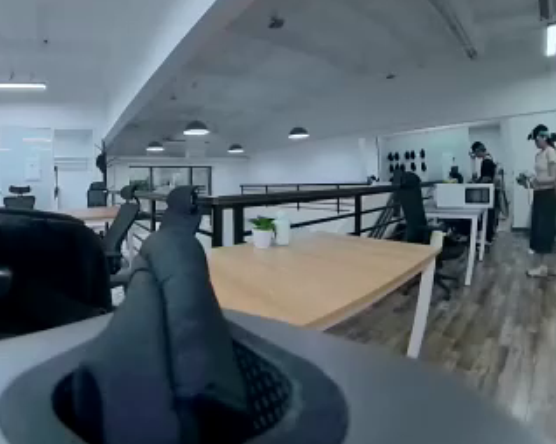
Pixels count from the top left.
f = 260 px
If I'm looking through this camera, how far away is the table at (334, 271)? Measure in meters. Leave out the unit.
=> 1.13
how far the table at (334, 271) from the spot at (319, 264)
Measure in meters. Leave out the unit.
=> 0.10
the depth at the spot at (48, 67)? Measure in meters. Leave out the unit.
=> 3.21
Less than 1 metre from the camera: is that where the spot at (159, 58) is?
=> No.
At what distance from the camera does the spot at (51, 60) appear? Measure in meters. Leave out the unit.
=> 3.11
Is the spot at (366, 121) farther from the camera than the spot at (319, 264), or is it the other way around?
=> spot at (366, 121)
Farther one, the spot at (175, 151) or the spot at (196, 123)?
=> spot at (175, 151)
